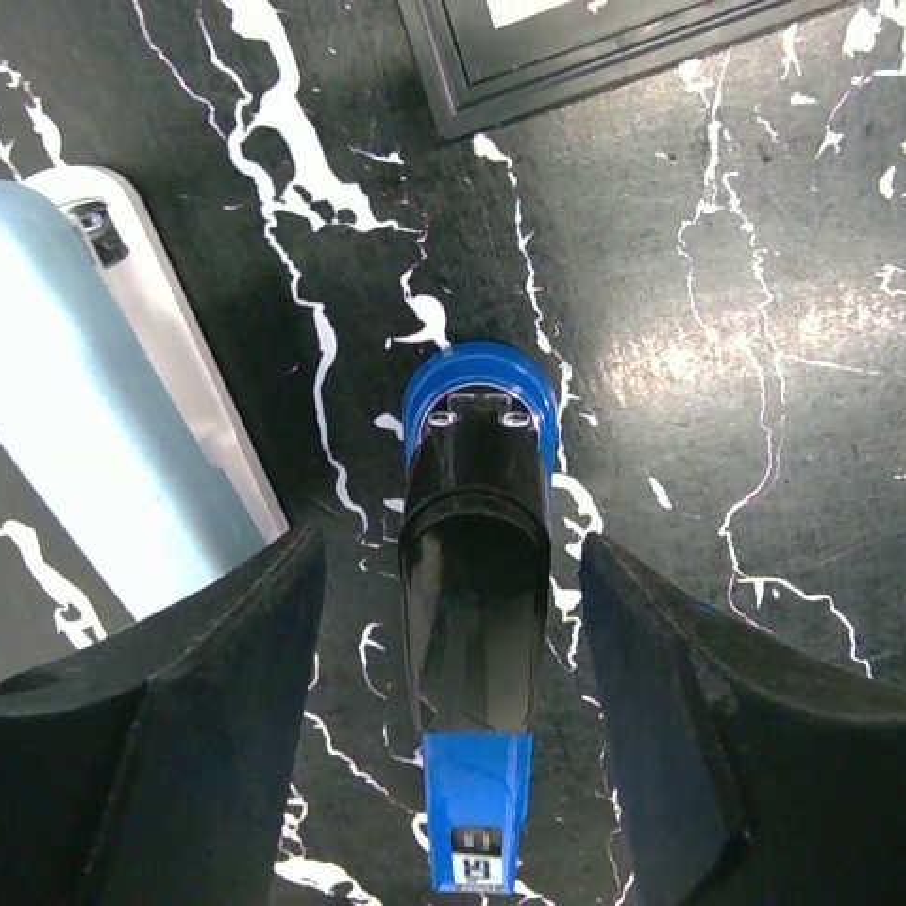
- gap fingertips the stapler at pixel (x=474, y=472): 0.8 inches
